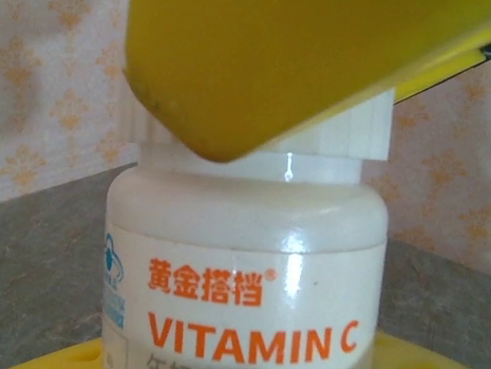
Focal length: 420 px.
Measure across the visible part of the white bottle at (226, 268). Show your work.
Real size ≈ 4.0 cm
Edges: (106, 264), (381, 274)
Apparent size = √((381 - 106)² + (274 - 264)²) = 275 px
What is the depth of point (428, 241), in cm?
62.8
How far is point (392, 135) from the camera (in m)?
0.612
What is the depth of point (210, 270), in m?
0.051
